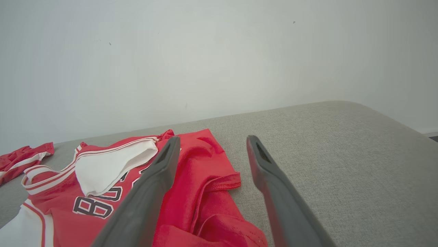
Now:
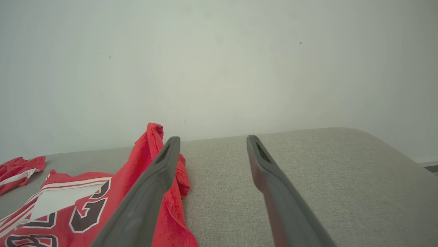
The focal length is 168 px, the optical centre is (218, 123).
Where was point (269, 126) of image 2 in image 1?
[266, 108]
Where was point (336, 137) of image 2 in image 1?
[328, 111]
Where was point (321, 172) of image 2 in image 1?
[314, 137]
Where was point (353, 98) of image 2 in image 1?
[344, 77]
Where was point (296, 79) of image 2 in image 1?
[290, 60]
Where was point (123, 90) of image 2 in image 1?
[124, 78]
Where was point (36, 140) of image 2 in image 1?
[39, 132]
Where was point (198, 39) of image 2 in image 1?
[196, 24]
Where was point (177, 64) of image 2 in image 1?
[176, 50]
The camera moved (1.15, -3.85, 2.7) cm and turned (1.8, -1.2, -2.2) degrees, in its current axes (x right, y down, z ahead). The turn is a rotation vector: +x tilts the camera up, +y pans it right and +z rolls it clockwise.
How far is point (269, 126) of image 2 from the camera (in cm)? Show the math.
In image 1: (266, 108)
Lens distortion: small
Corrected for the turn = (266, 108) rotated by (-1.8, 1.2, 2.2) degrees = (270, 115)
Shift in y = 115 - 126 = -11 px
Pixels from centre = 115 - 123 = -8 px
Depth = (focal length · move down - pixels from centre · move ahead) / shift = (168 · (-3.85) - (-8) · 2.7) / (-11) = (-646.8 - (-21.6)) / (-11) = -625.2 / (-11) = 56.8 cm
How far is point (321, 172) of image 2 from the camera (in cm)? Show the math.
In image 1: (314, 137)
Lens distortion: small
Corrected for the turn = (314, 137) rotated by (-1.8, 1.2, 2.2) degrees = (318, 146)
Shift in y = 146 - 172 = -26 px
Pixels from centre = 146 - 123 = 23 px
Depth = (focal length · move down - pixels from centre · move ahead) / shift = (168 · (-3.85) - 23 · 2.7) / (-26) = (-646.8 - 62.1) / (-26) = -708.9 / (-26) = 27.3 cm
